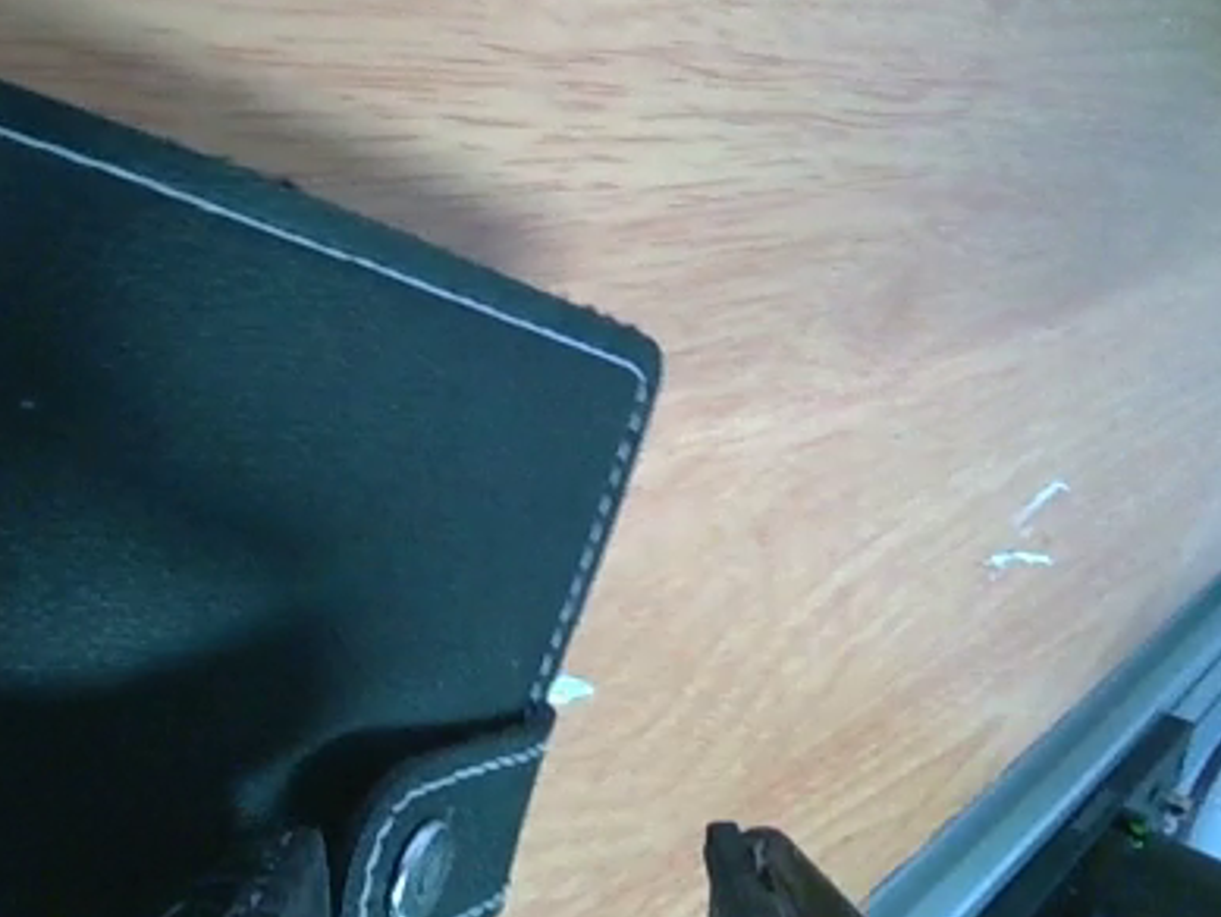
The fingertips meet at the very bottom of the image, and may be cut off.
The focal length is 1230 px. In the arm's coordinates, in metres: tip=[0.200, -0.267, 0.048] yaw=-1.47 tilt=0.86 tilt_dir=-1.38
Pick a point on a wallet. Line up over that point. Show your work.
Wallet: at (145, 585)
Going straight down, the gripper lands at: (385, 812)
Gap right in the image ≈ -0.015 m
Gap up in the image ≈ 0.025 m
Image right, in the arm's axes = (cos(yaw), sin(yaw)) = (cos(-1.47), sin(-1.47)) = (0.101, -0.995)
Image up, in the arm's axes = (-sin(yaw), cos(yaw)) = (0.995, 0.101)
Move = gap right × image right + gap up × image up = -0.015 × (0.101, -0.995) + 0.025 × (0.995, 0.101) = (0.023, 0.017) m
Target = tip + move = (0.200, -0.267) + (0.023, 0.017) = (0.223, -0.250) m
Length of the move = √(0.023² + 0.017²) = 0.029 m
Lined up before moving (within 0.02 m)? 0.029 ≥ 0.02, so no
